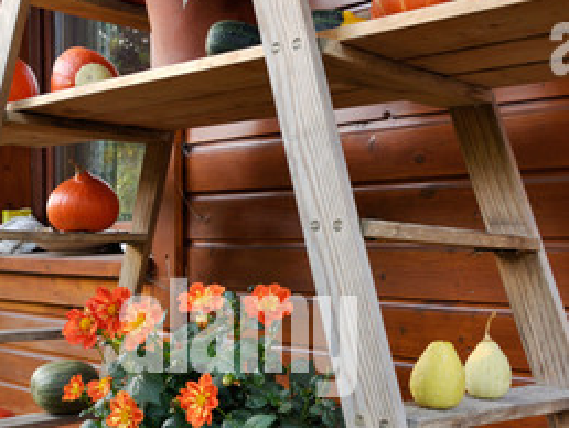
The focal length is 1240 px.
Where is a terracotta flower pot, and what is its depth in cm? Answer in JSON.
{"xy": [199, 7], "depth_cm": 248.0}
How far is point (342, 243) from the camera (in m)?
1.882
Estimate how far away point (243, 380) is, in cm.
235.5
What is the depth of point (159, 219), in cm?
324.1
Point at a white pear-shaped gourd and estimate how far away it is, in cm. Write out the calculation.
Position in the image: (488, 369)
Edge pixels: (488, 398), (492, 314)
Apparent size = sqrt((492 - 488)^2 + (398 - 314)^2) = 84 px
True size ≈ 14.0 cm
Depth = focal length * true size / apparent size = 1240 * 14.0 / 84 = 206.7 cm
